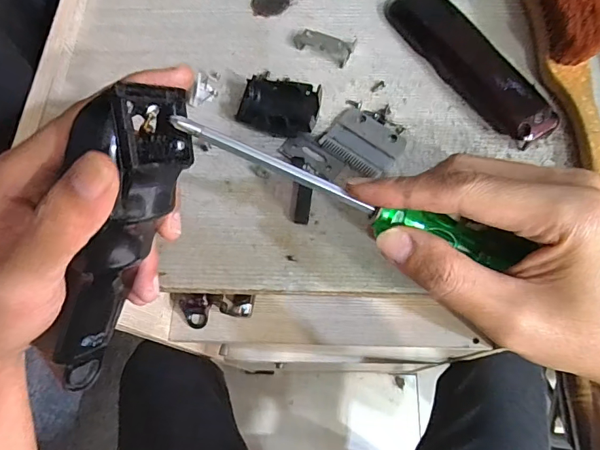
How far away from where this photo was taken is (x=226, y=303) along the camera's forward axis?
497 millimetres

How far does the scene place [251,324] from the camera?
517 mm

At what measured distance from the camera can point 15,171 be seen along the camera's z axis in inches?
7.71

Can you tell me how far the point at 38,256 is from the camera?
178 mm

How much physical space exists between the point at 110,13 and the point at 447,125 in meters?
0.256

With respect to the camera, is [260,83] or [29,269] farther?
[260,83]

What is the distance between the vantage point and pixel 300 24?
321 mm

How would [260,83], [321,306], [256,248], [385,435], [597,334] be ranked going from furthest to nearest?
[385,435], [321,306], [260,83], [256,248], [597,334]

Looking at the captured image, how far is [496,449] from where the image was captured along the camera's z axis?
50.9 cm

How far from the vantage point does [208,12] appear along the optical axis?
1.078 feet

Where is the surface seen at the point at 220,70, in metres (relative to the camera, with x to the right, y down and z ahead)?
(-0.055, -0.108, 0.311)

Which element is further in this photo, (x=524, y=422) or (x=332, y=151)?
(x=524, y=422)

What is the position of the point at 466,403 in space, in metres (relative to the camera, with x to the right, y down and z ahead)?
(0.215, 0.230, 0.557)

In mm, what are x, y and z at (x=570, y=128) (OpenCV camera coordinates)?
(170, -61, 267)

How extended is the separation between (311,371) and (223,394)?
0.509 m

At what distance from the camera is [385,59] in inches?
11.94

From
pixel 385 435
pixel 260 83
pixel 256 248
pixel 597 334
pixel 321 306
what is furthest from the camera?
pixel 385 435

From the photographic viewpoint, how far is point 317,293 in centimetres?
25.2

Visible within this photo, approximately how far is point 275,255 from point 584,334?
158mm

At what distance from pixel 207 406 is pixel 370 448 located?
0.581 m

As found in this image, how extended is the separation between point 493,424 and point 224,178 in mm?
465

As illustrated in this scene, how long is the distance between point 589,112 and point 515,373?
16.42 inches

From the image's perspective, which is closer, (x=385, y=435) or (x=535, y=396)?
(x=535, y=396)
